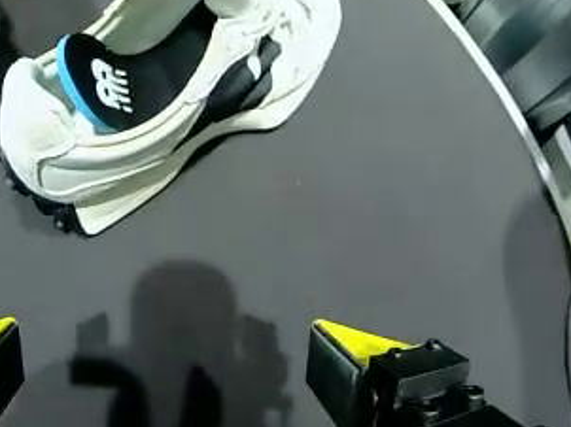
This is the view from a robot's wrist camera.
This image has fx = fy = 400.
Hey, which is nearer the camera, point (339, 337) or point (237, 80)?
Options: point (339, 337) | point (237, 80)
point (339, 337)
camera to point (471, 140) distance pls
Options: 38 cm | 77 cm | 54 cm
38 cm
Check if point (469, 27) is closer to camera than point (418, 127).
Options: Yes | No
No
Which is farther out, point (367, 369) or point (269, 70)?
Options: point (367, 369) | point (269, 70)
point (269, 70)
